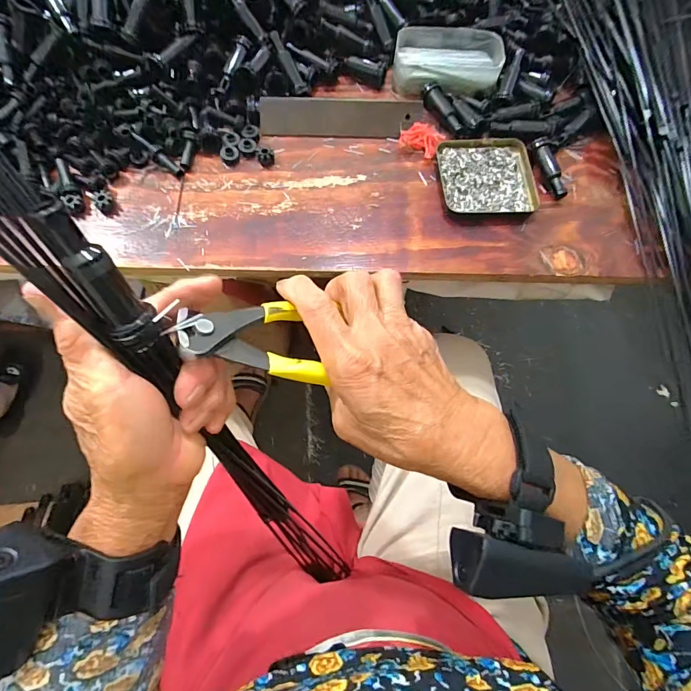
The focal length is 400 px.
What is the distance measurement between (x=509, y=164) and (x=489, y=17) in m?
0.193

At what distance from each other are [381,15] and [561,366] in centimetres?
100.8

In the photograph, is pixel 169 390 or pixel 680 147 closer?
pixel 169 390

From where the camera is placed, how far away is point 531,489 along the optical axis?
22.1 centimetres

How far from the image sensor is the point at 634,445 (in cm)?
102.8

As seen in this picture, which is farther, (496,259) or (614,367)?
(614,367)

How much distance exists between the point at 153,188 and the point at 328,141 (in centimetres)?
19.4

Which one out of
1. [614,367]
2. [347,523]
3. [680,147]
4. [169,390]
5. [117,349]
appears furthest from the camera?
[614,367]

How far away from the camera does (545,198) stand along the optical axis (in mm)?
416

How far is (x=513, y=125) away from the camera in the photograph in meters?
0.436

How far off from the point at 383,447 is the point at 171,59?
0.462 m

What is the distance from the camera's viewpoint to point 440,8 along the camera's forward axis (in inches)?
17.92

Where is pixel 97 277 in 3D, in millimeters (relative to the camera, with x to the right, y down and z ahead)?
(-110, -30, 176)

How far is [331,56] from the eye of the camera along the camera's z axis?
466mm

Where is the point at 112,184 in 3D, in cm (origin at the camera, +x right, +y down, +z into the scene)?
(-24.2, -16.7, 41.2)

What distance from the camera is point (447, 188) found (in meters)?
0.416

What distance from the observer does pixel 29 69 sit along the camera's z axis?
0.413 m

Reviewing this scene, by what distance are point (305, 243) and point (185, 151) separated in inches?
6.58

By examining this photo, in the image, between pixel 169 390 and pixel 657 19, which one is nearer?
pixel 169 390

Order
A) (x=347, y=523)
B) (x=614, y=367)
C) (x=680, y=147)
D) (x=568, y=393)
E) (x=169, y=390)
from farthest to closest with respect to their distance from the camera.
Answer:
(x=568, y=393) → (x=614, y=367) → (x=347, y=523) → (x=680, y=147) → (x=169, y=390)

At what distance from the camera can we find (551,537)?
0.694 feet

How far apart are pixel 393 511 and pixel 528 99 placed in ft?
1.615

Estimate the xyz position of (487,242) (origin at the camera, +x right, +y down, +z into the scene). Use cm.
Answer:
(14.2, -10.3, 39.7)
